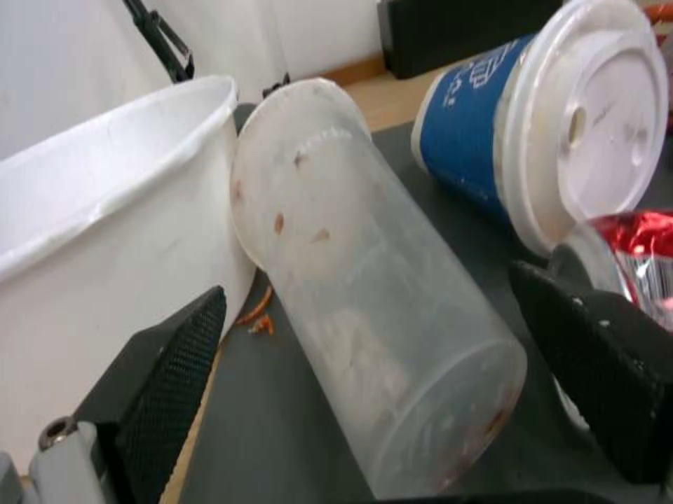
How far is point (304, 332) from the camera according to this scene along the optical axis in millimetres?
129

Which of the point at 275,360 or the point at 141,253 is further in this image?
the point at 275,360

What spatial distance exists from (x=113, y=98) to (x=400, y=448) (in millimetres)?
689

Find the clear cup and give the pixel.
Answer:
(364,300)

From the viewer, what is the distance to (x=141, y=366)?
0.080m

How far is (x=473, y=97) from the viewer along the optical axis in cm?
18.3

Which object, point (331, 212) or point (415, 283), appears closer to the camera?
point (415, 283)

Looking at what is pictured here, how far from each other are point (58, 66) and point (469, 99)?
2.264 feet

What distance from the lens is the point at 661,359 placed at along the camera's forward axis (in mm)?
68

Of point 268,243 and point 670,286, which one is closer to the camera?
point 670,286

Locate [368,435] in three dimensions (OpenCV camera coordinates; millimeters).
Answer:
(10, 41, 102)

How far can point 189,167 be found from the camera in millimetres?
156

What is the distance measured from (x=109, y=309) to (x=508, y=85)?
0.190m

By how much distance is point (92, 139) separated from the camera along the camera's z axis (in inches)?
11.50

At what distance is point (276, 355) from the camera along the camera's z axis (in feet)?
0.626

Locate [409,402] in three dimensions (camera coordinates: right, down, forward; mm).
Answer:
(21, 31, 96)

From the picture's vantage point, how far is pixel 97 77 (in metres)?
0.580

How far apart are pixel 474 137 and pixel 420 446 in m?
0.127
